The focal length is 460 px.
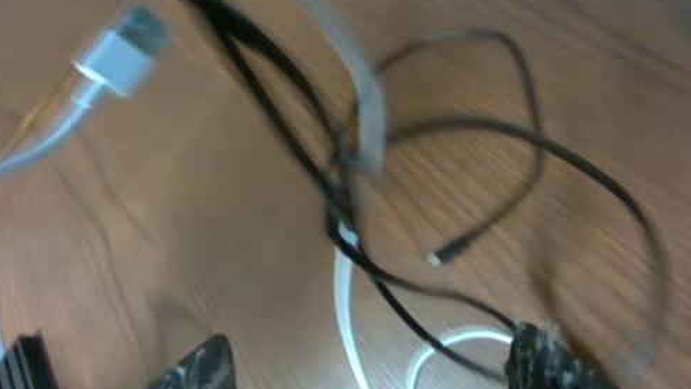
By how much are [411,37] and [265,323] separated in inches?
11.27

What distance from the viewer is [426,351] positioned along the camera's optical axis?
0.318 m

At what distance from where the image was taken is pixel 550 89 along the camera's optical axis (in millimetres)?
334

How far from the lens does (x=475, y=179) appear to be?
341 mm

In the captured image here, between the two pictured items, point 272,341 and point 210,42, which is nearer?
point 272,341

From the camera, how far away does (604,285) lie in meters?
0.276

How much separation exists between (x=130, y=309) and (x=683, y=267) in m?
0.496

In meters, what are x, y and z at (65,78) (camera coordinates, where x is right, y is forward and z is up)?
(-0.453, 0.756, 0.188)

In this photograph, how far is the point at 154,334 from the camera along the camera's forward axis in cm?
46.2

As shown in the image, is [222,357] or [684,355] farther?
[684,355]

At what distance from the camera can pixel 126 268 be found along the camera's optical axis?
520 mm

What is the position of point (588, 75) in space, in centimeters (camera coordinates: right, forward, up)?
(17.4, 32.4, 8.5)

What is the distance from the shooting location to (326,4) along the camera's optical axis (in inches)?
19.31

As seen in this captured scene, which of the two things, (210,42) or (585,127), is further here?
(210,42)

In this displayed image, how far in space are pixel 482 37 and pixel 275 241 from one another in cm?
25.2

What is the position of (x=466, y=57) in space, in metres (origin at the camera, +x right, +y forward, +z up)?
(0.100, 0.381, 0.114)

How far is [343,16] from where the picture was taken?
47.1cm

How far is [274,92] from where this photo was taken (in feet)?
1.601

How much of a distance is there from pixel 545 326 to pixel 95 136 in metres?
0.622

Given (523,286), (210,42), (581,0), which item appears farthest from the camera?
(210,42)

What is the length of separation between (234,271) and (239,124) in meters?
0.161

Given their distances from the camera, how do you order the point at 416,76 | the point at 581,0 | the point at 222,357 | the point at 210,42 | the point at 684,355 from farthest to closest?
the point at 210,42
the point at 416,76
the point at 581,0
the point at 684,355
the point at 222,357

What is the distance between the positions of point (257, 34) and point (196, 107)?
11.1cm
